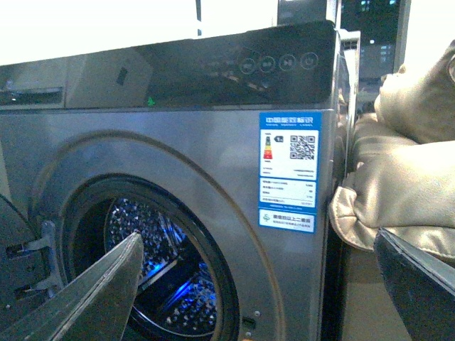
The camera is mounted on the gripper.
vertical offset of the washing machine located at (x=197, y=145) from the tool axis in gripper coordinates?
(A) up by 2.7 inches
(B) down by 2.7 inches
B

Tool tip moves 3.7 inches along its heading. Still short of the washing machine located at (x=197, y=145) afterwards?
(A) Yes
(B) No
A

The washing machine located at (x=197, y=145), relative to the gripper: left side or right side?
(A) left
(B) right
A

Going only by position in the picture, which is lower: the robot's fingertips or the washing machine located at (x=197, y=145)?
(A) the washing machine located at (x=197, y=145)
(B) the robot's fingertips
B

